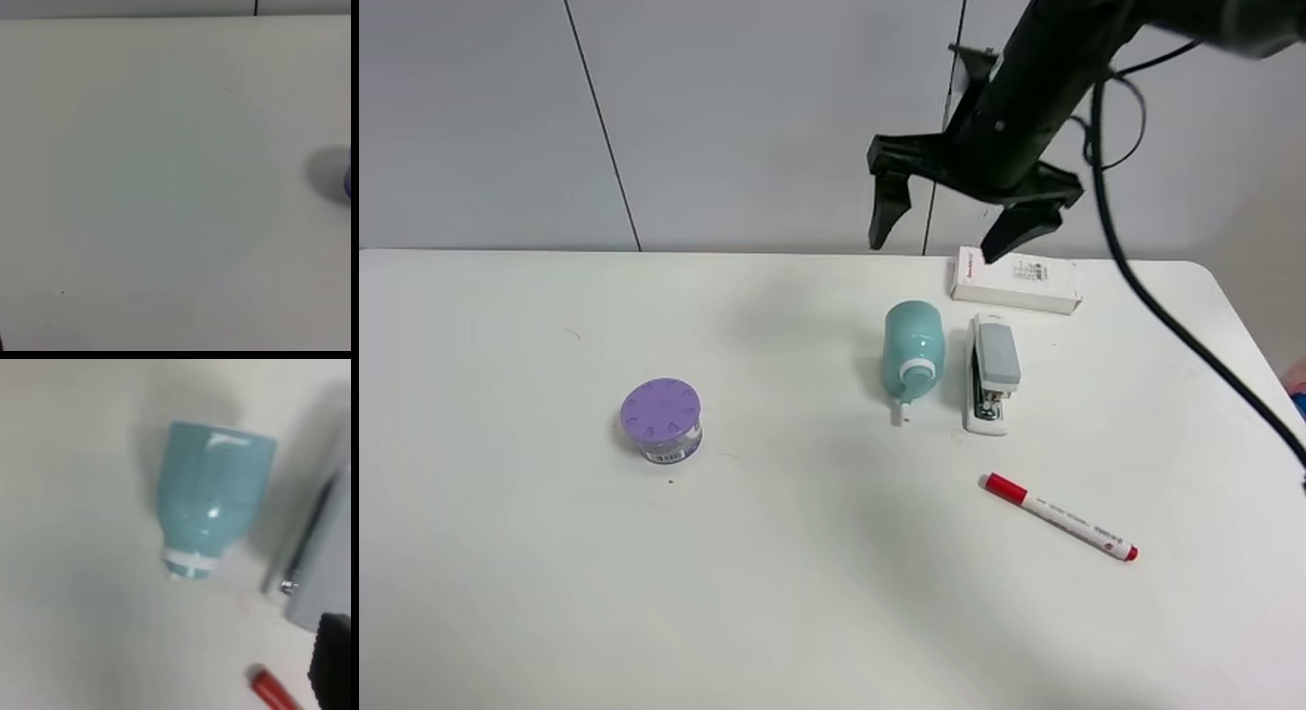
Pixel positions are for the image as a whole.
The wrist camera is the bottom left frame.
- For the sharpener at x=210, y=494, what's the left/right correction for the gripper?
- Roughly 4.3 cm to the right for the sharpener at x=210, y=494.
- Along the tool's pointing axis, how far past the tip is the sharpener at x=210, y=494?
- Something like 11.1 cm.
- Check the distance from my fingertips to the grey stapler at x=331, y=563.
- The grey stapler at x=331, y=563 is 14.9 cm away.
